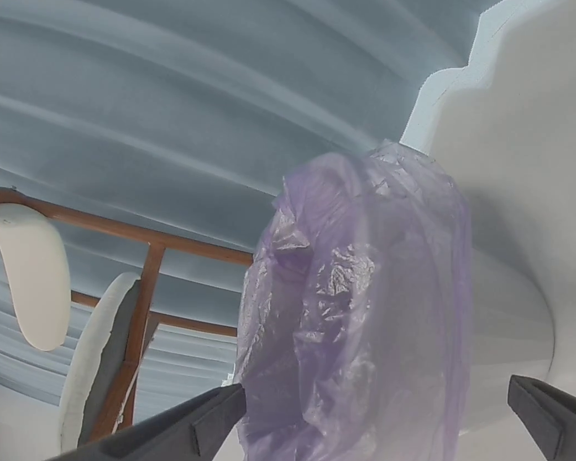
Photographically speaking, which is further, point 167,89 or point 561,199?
point 167,89

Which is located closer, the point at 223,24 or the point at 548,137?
the point at 548,137

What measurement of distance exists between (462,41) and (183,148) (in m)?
0.53

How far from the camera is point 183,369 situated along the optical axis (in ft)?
4.57

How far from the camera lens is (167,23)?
1.265 ft

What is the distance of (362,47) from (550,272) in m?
0.47

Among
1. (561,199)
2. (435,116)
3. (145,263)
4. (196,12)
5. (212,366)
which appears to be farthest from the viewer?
(212,366)

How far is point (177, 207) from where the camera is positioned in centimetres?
66.1

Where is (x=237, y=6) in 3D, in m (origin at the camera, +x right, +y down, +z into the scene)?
(-0.103, -0.351, 0.406)

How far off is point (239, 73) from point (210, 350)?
111.3cm

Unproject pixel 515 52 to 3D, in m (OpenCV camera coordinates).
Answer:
(0.324, -0.290, 0.304)

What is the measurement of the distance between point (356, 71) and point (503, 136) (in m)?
0.28

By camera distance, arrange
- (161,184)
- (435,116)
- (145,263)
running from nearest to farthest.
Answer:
(435,116), (145,263), (161,184)

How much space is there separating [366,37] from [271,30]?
6.50 inches

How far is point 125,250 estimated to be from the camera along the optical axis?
748 millimetres

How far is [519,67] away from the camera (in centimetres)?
29.2

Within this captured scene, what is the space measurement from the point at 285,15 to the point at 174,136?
0.937ft

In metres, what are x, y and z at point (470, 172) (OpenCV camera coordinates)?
(0.254, -0.088, 0.347)

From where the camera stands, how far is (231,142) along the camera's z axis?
0.56 m

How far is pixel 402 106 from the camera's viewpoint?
0.49 m

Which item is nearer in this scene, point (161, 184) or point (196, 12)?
point (196, 12)

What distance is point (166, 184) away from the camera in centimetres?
65.0

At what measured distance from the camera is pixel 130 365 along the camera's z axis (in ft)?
1.63
